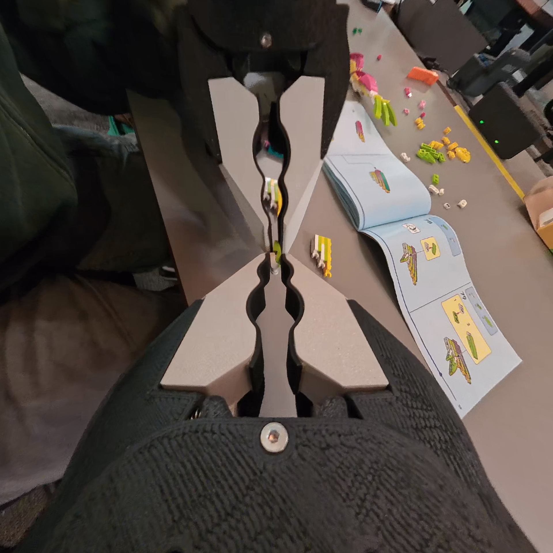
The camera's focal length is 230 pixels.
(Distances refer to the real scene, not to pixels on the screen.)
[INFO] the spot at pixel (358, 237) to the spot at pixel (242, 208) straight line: 142 mm
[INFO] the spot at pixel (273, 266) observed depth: 151 mm
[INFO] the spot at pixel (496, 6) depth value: 1235 mm
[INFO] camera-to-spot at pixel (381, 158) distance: 300 mm
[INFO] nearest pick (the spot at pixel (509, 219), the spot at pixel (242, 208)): The spot at pixel (242, 208)
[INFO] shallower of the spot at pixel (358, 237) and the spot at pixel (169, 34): The spot at pixel (169, 34)
